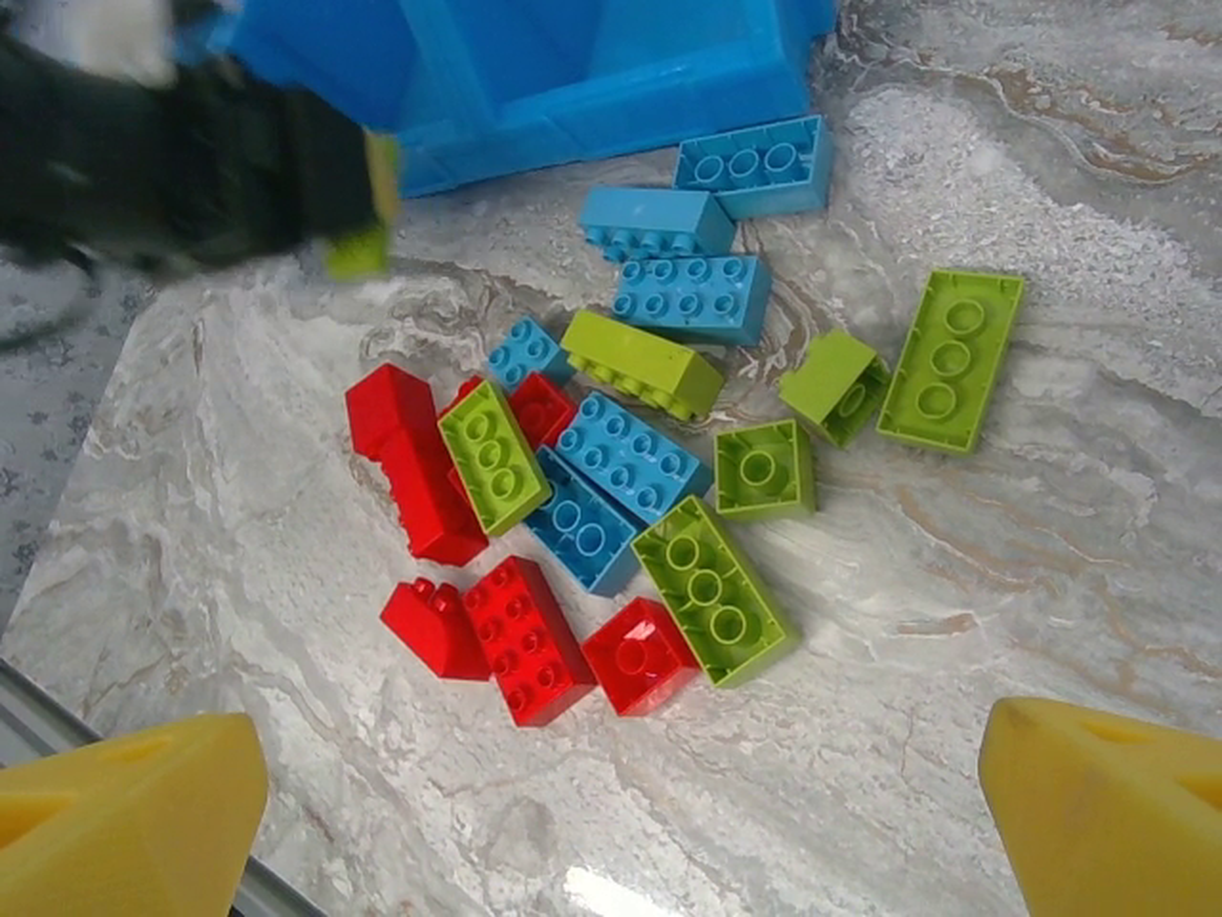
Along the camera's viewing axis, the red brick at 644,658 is 0.28 m out.
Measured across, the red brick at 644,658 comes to 0.03 m.
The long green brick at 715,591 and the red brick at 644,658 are 0.04 m apart.
